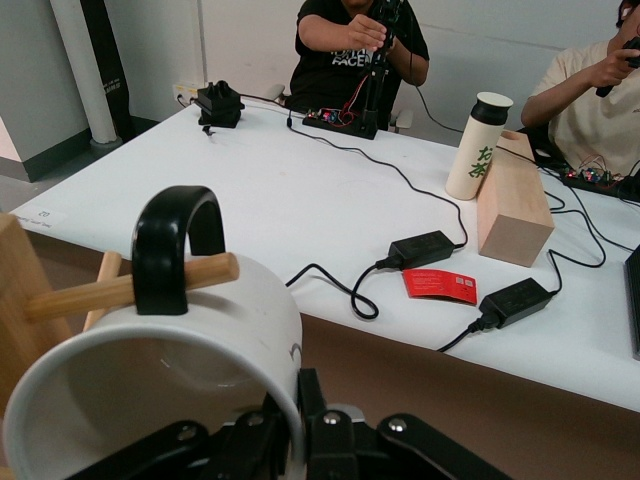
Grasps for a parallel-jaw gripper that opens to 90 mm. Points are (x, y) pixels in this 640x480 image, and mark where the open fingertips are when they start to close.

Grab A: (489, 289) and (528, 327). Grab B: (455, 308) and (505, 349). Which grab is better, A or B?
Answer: A

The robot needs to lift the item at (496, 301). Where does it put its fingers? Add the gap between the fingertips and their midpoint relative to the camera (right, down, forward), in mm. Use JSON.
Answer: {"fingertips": [[487, 288], [536, 326]], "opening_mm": 89, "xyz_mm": [290, 96, 596]}

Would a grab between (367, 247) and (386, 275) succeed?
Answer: No

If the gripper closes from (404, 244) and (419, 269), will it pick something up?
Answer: Yes

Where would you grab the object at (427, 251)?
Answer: [[388, 242], [416, 276]]

